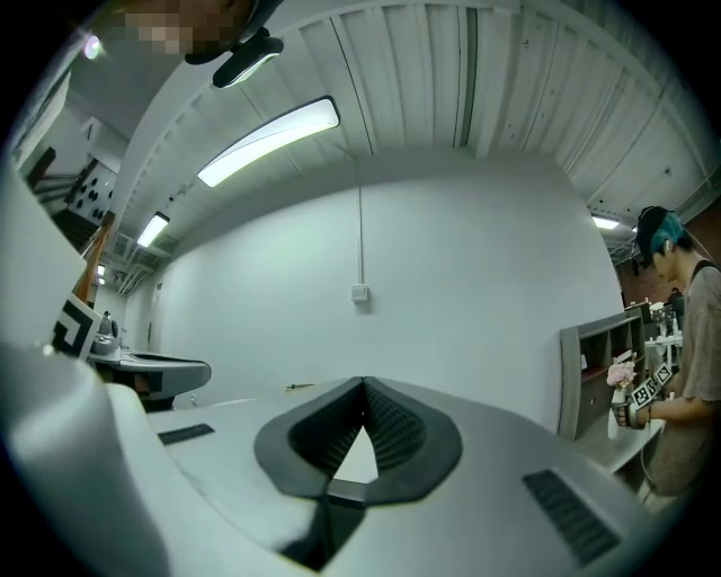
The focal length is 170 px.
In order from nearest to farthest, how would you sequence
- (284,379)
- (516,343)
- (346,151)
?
(516,343) < (284,379) < (346,151)

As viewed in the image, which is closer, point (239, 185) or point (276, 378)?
point (276, 378)

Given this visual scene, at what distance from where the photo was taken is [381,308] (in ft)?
2.842

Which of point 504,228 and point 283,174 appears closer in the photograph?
point 504,228

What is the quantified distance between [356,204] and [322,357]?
1000mm

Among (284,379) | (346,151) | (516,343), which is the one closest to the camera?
(516,343)

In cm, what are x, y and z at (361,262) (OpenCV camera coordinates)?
(-1.4, -17.2, 96.5)

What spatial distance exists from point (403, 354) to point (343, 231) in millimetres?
813

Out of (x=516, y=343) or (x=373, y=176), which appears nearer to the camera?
(x=516, y=343)

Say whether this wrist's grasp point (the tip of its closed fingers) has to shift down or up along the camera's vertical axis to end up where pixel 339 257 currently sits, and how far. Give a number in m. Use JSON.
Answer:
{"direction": "up", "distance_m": 0.261}

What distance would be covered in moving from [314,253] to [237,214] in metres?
1.296

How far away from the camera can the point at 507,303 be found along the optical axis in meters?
0.707

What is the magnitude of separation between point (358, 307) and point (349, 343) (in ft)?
0.636

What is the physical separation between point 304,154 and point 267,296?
1.256 m

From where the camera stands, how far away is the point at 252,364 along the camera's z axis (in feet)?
3.181

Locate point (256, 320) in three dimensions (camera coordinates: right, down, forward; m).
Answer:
(-0.736, 0.197, 1.049)

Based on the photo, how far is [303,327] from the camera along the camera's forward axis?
37.26 inches

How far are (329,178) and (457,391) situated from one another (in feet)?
5.560

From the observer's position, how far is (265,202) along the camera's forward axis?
55.81 inches

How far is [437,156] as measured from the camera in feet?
3.495

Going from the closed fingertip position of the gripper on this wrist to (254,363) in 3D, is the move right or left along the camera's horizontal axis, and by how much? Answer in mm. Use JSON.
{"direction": "left", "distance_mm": 720}

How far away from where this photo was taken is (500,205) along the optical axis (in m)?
0.840

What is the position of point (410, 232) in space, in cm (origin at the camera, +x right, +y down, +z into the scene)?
(27.2, -34.4, 93.9)

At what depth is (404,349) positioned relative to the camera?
0.782 m

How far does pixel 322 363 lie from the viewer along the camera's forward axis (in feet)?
2.829

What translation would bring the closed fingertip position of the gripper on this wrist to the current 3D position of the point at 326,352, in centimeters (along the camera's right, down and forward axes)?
(-19.4, 27.0, 76.8)

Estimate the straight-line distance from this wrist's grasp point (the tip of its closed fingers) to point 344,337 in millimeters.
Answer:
794
